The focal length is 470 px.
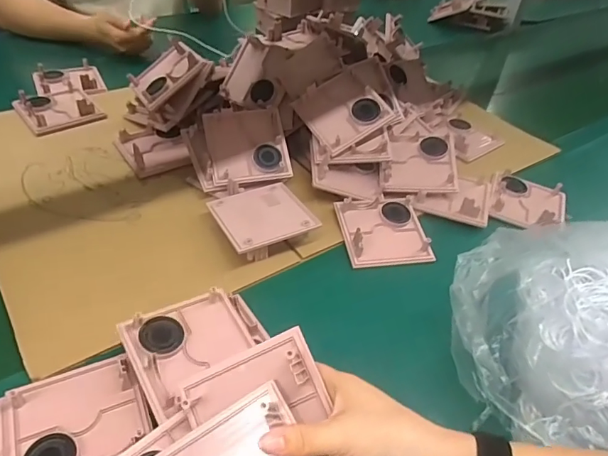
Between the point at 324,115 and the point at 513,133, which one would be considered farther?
the point at 513,133

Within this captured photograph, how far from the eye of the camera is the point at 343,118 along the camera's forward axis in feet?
2.16

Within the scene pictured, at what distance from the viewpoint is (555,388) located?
0.41 m

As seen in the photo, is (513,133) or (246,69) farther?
(513,133)

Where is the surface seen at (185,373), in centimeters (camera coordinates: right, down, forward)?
(-10.5, 12.8, 41.7)

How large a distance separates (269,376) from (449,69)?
1.25 m

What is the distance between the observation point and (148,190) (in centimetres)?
63.8

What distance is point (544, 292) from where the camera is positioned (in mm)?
430

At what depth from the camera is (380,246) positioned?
1.949 feet

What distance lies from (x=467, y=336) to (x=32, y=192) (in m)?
0.55

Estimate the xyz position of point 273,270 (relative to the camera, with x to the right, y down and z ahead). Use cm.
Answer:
(-3.6, 5.0, 55.6)

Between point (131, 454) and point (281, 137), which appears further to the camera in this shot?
point (281, 137)

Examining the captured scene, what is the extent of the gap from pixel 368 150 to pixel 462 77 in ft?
2.81

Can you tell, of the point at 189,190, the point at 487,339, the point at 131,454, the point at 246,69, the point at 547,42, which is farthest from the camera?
the point at 547,42

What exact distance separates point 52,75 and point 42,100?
106 mm

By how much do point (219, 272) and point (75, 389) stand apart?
0.617ft

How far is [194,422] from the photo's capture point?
0.36 meters

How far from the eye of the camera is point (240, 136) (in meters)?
0.65

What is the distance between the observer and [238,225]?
560 millimetres

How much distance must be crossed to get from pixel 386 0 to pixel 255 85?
3.163ft

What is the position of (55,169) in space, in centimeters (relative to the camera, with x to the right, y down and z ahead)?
(-34.3, -8.1, 65.3)

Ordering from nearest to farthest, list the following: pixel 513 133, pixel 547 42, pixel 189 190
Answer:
pixel 189 190 → pixel 513 133 → pixel 547 42

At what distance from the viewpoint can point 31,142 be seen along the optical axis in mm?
691
